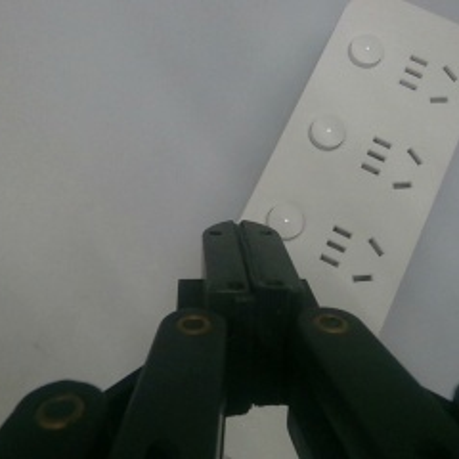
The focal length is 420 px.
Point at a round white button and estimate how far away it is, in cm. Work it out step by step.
Location: (366, 52)
Edges: (354, 39), (377, 62)
Span in pixels = √((377 - 354)² + (62 - 39)²) = 33 px
Real span ≈ 1.4 cm
Depth = focal length × real span / span in pixels = 420 × 1.4 / 33 = 17.8 cm
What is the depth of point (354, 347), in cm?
6.6
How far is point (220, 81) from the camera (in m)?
0.214
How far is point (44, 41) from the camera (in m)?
0.217
